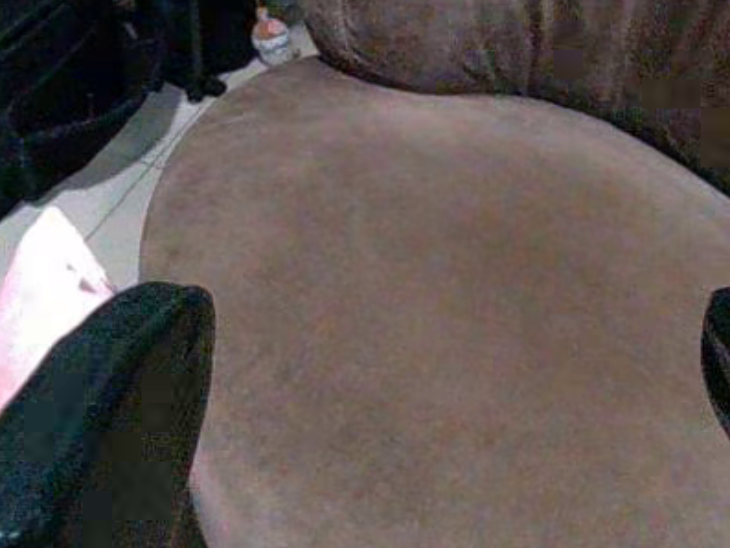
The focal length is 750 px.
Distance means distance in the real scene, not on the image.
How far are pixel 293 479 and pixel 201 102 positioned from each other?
91.5 centimetres

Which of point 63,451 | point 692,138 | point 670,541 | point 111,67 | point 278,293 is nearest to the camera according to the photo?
point 63,451

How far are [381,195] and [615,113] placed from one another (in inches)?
11.04

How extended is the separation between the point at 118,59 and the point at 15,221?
296mm

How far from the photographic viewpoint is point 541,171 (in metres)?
0.619

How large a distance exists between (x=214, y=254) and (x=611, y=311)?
283 millimetres

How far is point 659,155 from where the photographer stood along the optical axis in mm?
673

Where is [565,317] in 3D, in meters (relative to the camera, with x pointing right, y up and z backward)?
(0.137, -0.029, -0.501)

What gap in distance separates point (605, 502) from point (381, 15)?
45.2cm

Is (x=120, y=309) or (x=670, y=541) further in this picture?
(x=670, y=541)

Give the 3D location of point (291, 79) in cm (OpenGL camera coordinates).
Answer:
(-6.9, 18.4, -70.0)

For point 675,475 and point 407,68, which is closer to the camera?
point 675,475

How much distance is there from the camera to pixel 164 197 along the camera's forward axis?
1.938ft

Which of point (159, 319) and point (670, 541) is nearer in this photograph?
point (159, 319)

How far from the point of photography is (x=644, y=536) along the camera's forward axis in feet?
1.348

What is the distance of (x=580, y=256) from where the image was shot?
545mm

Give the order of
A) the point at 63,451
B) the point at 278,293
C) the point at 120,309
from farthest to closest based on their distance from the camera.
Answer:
the point at 278,293, the point at 120,309, the point at 63,451

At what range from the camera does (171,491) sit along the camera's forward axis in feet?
0.301

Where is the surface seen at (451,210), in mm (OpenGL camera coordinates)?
(66, 49, -561)

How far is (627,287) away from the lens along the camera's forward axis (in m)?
0.530

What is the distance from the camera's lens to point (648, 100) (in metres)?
0.669

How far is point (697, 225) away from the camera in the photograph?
1.966 feet

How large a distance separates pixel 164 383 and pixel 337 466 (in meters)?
0.365
